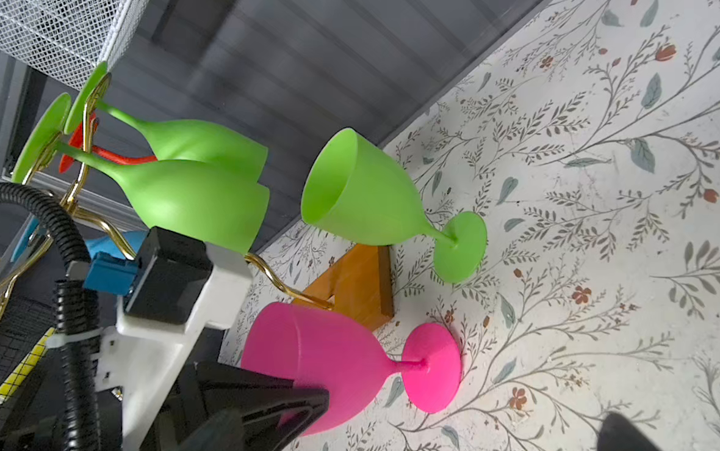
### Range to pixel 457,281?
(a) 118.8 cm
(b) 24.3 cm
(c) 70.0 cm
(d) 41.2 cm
d

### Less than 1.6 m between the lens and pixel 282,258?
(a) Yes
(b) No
a

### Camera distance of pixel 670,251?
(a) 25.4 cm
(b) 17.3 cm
a

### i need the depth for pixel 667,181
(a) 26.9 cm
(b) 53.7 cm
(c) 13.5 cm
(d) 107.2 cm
a

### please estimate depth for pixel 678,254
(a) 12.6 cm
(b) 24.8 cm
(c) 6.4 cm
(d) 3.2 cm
b

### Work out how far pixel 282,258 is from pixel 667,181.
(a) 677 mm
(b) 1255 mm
a

